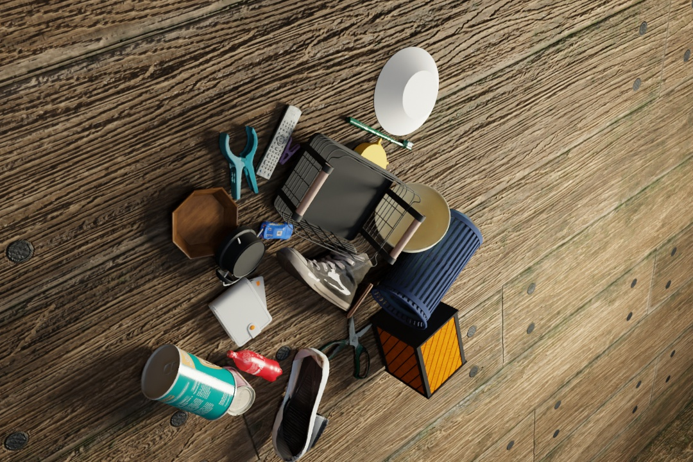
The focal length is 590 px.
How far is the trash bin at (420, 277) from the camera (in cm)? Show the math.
Opposite edges: (462, 213), (393, 317)
True size parallel to the image plane ≈ 27.4 cm
Size in the image = sqrt((462 - 393)^2 + (317 - 213)^2) = 125 px
Depth = focal length * true size / size in the image = 590 * 27.4 / 125 = 129.3 cm
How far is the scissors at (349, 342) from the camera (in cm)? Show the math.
Opposite edges: (353, 318), (353, 375)
True size parallel to the image plane ≈ 13.2 cm
Size in the image = 375 - 318 = 57 px
Depth = focal length * true size / size in the image = 590 * 13.2 / 57 = 136.6 cm
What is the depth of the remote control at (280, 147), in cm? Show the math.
Opposite edges: (296, 106), (261, 177)
True size parallel to the image plane ≈ 14.0 cm
Size in the image = sqrt((296 - 261)^2 + (177 - 106)^2) = 79 px
Depth = focal length * true size / size in the image = 590 * 14.0 / 79 = 104.6 cm
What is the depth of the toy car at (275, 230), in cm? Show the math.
Opposite edges: (259, 229), (292, 231)
True size parallel to the image plane ≈ 6.1 cm
Size in the image = sqrt((292 - 259)^2 + (231 - 229)^2) = 33 px
Depth = focal length * true size / size in the image = 590 * 6.1 / 33 = 109.1 cm
